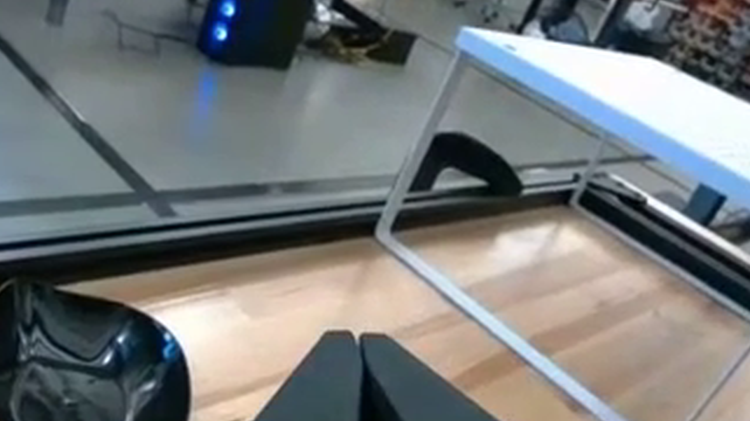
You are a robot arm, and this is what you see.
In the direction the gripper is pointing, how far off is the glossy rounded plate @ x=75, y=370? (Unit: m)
That'd be 0.167 m.
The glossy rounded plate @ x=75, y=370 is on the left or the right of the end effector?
I'm going with left.
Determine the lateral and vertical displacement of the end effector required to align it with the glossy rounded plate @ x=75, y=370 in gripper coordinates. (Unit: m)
It's 0.098 m left and 0.094 m down in the gripper's frame.
